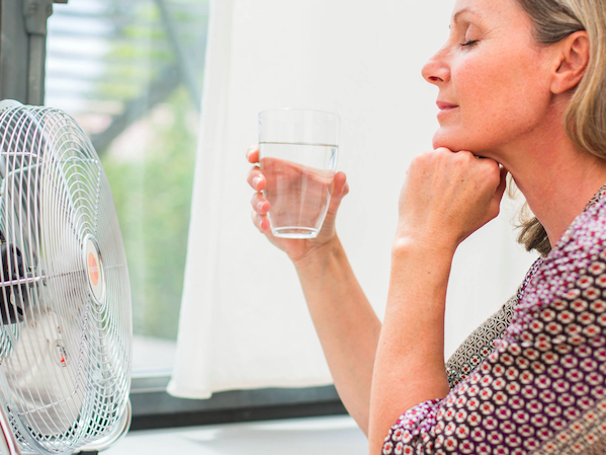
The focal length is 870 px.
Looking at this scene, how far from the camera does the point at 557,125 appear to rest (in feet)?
3.64

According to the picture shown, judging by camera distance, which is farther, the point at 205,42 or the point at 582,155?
the point at 205,42

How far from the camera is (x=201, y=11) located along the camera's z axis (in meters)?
1.64

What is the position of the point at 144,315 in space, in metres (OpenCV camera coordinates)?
(-0.30, 0.16, 1.61)

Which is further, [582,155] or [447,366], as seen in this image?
[447,366]

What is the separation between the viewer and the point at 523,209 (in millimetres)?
1382

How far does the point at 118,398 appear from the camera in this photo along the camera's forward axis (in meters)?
1.08

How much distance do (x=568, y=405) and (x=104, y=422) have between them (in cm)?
54

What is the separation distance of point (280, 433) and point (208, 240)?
0.39m

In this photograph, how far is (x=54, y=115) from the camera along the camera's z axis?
1001 millimetres

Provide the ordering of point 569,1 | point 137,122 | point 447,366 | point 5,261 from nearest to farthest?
1. point 5,261
2. point 569,1
3. point 447,366
4. point 137,122

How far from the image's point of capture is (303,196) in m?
1.11

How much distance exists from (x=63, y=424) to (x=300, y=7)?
0.84m

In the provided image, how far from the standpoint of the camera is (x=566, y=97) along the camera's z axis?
43.5 inches

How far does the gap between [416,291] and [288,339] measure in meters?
0.50

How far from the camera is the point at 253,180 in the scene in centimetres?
120

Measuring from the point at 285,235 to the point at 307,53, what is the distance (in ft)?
1.48

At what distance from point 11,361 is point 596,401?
60cm

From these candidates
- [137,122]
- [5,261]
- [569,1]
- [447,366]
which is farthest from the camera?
[137,122]

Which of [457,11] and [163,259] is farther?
[163,259]

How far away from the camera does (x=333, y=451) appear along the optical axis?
4.61 feet

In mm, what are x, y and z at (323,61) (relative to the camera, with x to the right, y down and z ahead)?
(35, -291, 1529)

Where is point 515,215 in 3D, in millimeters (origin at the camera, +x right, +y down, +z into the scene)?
(349, -20, 1466)
